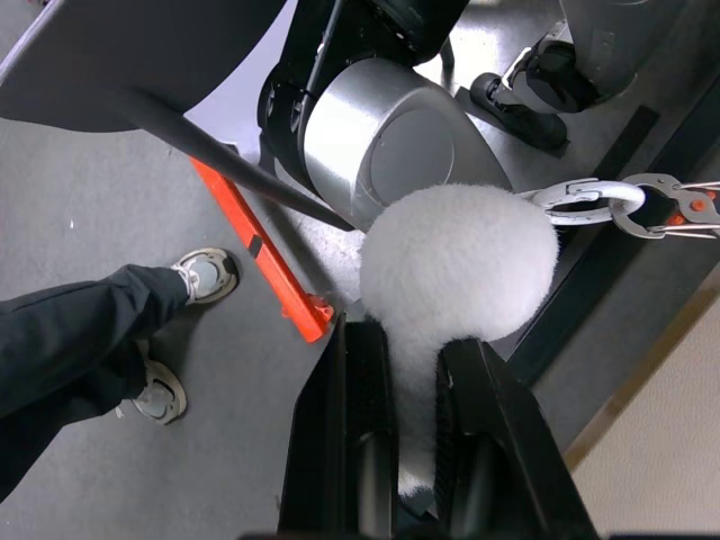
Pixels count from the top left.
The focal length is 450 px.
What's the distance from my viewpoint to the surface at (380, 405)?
67mm
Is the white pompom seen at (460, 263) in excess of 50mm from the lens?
Yes
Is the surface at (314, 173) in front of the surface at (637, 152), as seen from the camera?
Yes
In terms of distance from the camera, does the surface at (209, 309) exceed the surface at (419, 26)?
Yes
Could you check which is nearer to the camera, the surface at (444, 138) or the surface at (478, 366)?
The surface at (478, 366)
